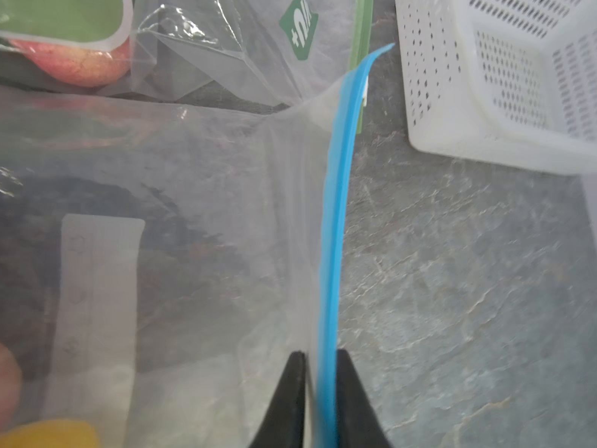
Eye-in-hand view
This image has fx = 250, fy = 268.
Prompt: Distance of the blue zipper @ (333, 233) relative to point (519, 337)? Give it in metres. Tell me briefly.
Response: Approximately 0.330 m.

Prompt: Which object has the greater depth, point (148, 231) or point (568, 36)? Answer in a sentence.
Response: Point (568, 36) is further away.

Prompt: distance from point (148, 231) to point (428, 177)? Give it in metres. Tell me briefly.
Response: Approximately 0.265 m.

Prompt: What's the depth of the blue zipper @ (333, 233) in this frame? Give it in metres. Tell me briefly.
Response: About 0.073 m.

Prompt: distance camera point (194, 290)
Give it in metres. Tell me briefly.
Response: Roughly 0.188 m from the viewpoint.

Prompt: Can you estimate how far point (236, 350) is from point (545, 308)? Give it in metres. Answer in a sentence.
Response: I get 0.358 m.

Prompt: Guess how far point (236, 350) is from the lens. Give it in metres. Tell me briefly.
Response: 0.189 m or so.

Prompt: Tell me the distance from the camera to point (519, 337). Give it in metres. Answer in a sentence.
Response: Its depth is about 0.271 m.

